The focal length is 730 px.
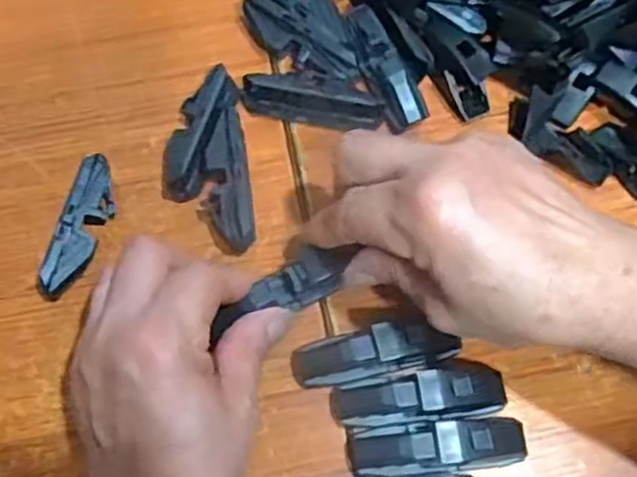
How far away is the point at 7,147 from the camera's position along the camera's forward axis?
1.271ft

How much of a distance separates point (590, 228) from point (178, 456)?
6.89 inches

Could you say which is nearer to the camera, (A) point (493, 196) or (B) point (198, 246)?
(A) point (493, 196)

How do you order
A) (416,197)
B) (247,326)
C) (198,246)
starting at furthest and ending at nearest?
(198,246)
(247,326)
(416,197)

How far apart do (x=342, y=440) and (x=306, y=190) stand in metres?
0.126

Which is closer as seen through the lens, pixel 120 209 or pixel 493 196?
pixel 493 196

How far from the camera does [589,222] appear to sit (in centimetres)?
28.1

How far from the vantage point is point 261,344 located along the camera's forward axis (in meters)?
0.324

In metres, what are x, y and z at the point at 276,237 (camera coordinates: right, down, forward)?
(-0.021, 0.000, 0.368)

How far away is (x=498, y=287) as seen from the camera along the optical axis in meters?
0.272

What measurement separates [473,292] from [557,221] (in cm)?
4.0

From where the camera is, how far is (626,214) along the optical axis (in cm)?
38.3

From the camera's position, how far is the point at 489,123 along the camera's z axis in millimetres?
396

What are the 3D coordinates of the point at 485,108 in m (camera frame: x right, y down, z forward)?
(0.087, -0.068, 0.393)

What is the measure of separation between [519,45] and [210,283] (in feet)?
0.688

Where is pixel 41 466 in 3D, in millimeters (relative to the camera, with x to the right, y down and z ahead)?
(-126, 104, 324)

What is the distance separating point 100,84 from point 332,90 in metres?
0.130

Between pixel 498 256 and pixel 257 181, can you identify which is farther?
pixel 257 181

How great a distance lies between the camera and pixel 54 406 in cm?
33.5

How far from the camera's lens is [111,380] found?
0.274 metres

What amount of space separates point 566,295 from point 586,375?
9.2 centimetres

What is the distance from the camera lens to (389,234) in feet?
0.933

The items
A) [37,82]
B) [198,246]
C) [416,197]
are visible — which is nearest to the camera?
[416,197]
